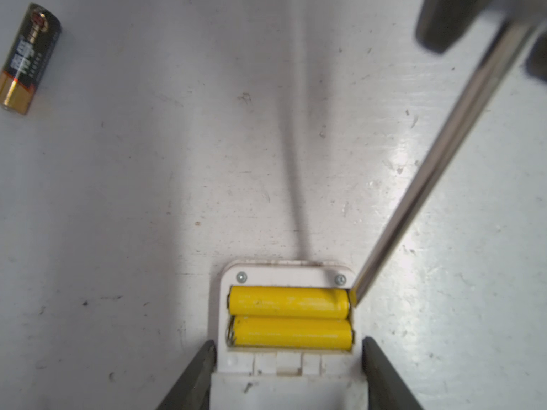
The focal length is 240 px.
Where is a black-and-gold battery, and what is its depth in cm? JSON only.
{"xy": [25, 59], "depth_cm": 10.2}
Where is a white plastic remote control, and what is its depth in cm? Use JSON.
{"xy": [286, 277], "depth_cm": 8.8}
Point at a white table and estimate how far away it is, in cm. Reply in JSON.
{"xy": [134, 168], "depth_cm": 10.3}
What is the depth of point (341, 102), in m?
0.10
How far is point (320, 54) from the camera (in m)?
0.10
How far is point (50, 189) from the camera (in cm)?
10.3
